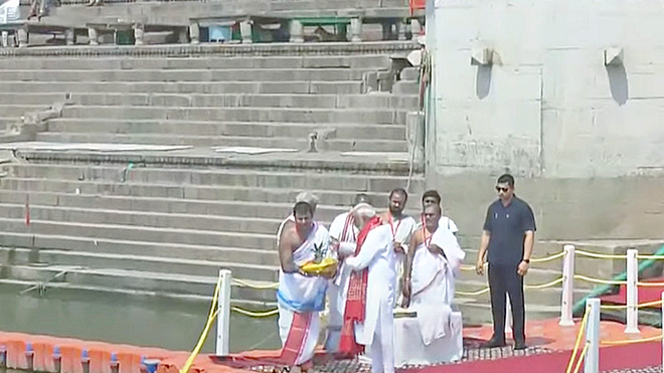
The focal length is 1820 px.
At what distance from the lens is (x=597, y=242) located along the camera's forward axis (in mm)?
19280

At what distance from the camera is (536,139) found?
1941 cm

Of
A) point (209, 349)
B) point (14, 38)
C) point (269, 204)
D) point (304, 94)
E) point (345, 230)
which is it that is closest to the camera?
point (345, 230)

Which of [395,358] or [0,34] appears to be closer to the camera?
[395,358]

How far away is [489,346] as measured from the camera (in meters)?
15.3

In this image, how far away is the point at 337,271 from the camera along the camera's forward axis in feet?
45.2

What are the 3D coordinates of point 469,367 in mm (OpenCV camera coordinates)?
(1077, 1421, 14294)

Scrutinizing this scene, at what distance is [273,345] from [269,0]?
17.3 m

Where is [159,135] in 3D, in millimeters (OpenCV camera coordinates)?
(-2618, -779, 27672)

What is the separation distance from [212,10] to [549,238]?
666 inches

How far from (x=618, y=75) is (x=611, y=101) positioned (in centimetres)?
28

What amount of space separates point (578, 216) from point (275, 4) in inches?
606

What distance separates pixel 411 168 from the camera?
21.3 meters

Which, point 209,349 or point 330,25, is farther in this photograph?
point 330,25

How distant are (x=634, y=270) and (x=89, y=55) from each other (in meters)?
16.8

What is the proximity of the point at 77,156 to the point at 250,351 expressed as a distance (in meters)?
9.27

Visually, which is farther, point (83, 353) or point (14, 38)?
point (14, 38)

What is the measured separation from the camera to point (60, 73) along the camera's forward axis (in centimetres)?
3100

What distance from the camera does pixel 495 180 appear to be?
19.7 metres

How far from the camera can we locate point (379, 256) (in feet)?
43.8

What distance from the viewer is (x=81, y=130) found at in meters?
28.7

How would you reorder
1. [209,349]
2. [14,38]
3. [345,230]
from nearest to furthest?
1. [345,230]
2. [209,349]
3. [14,38]

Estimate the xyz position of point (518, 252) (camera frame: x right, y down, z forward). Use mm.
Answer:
(1522, 541, 14851)
